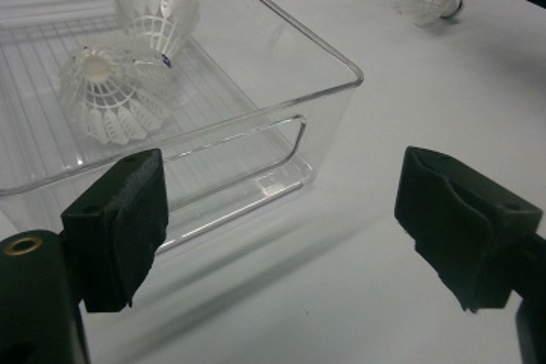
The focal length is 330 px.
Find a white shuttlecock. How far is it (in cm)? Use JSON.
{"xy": [160, 20], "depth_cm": 22.9}
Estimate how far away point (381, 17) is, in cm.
40.6
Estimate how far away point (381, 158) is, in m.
0.237
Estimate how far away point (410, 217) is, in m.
0.093
